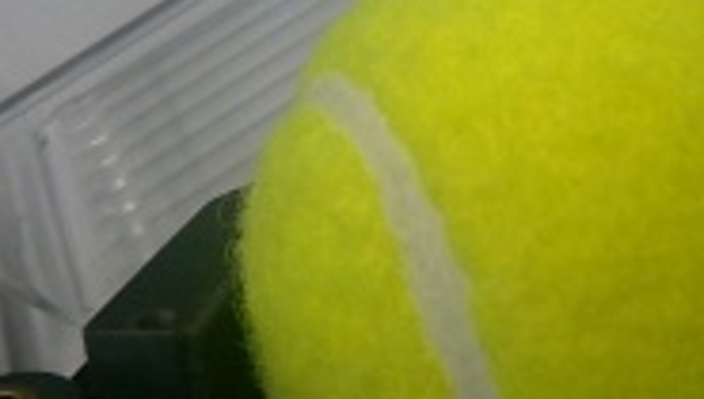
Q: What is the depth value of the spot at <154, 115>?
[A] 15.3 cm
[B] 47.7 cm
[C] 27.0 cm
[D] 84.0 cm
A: [C]
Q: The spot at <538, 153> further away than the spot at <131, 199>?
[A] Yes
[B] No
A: [B]
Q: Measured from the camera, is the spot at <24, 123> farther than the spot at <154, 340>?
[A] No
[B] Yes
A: [B]
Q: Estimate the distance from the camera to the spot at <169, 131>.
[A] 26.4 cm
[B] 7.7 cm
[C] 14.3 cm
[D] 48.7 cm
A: [A]
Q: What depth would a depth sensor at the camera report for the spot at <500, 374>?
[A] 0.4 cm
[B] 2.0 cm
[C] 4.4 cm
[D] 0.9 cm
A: [C]
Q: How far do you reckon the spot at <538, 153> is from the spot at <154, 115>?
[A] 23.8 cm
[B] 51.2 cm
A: [A]
